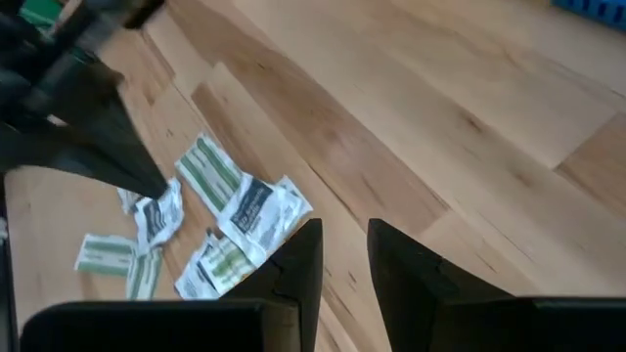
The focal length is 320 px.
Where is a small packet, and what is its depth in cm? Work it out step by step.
Location: (257, 218)
Endpoints: (240, 247), (277, 185)
Size in the image = sqrt((277 - 240)^2 + (247 - 185)^2) = 72 px
True size: about 5.0 cm
Depth = focal length * true size / size in the image = 320 * 5.0 / 72 = 22.2 cm
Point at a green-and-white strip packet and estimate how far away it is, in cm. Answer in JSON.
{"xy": [209, 170], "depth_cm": 25.3}
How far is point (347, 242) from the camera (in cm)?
18.7
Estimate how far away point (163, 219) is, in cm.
26.3
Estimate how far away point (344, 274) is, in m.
0.18
